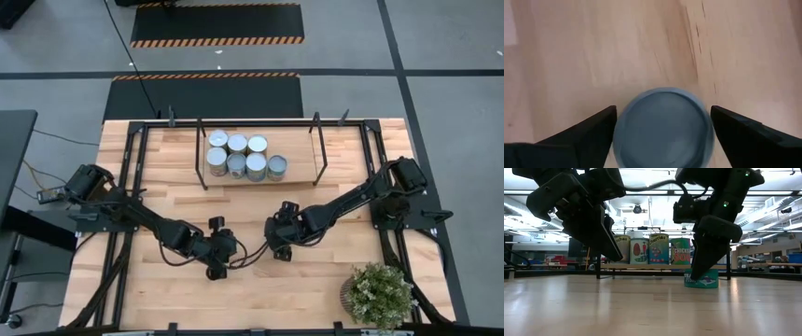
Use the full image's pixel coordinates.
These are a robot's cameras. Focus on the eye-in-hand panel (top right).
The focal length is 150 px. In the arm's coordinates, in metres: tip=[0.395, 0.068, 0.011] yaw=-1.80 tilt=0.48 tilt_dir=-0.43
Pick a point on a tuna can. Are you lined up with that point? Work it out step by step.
Tuna can: at (664, 126)
Where the gripper would land: (665, 110)
Gap right in the image ≈ -0.003 m
Gap up in the image ≈ -0.010 m
Image right, in the arm's axes = (cos(yaw), sin(yaw)) = (cos(-1.80), sin(-1.80)) = (-0.227, -0.974)
Image up, in the arm's axes = (-sin(yaw), cos(yaw)) = (0.974, -0.227)
Move = gap right × image right + gap up × image up = -0.003 × (-0.227, -0.974) + (-0.010) × (0.974, -0.227) = (-0.009, 0.005) m
New position = tip + move = (0.395, 0.068) + (-0.009, 0.005) = (0.386, 0.073) m
Distance to move = √((-0.009)² + 0.005²) = 0.010 m
Lined up (within 0.02 m)? 0.010 < 0.02, so yes
